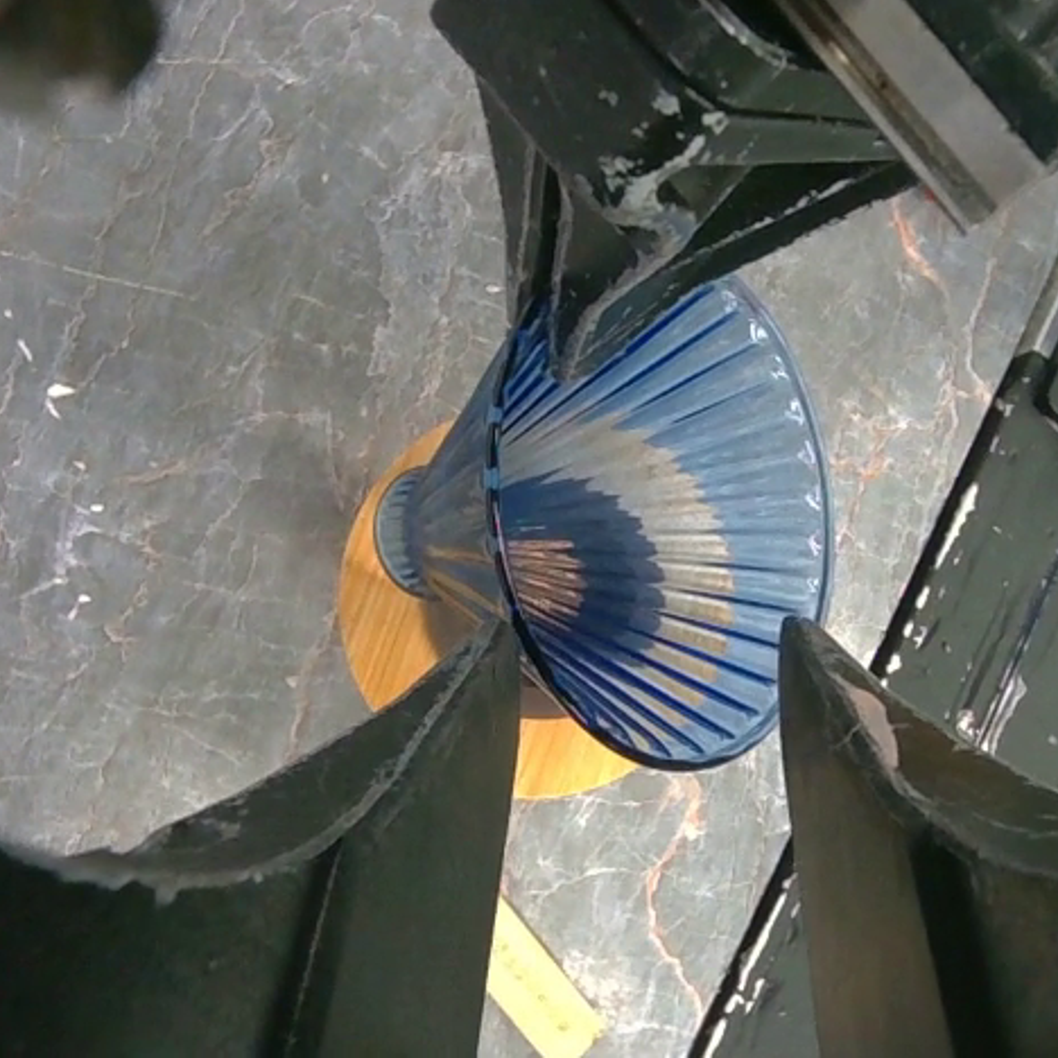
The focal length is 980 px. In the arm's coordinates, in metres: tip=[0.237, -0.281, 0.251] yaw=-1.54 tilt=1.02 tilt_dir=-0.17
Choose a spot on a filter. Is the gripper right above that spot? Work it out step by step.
Filter: at (606, 516)
Going straight down, the gripper lands at: (568, 636)
Gap right in the image ≈ 0.012 m
Gap up in the image ≈ 0.026 m
Image right, in the arm's axes = (cos(yaw), sin(yaw)) = (cos(-1.54), sin(-1.54)) = (0.031, -1.000)
Image up, in the arm's axes = (-sin(yaw), cos(yaw)) = (1.000, 0.031)
Move = gap right × image right + gap up × image up = 0.012 × (0.031, -1.000) + 0.026 × (1.000, 0.031) = (0.026, -0.011) m
New position = tip + move = (0.237, -0.281) + (0.026, -0.011) = (0.263, -0.292) m
Length of the move = √(0.026² + (-0.011)²) = 0.028 m
Lined up (within 0.02 m)? 0.028 ≥ 0.02, so no
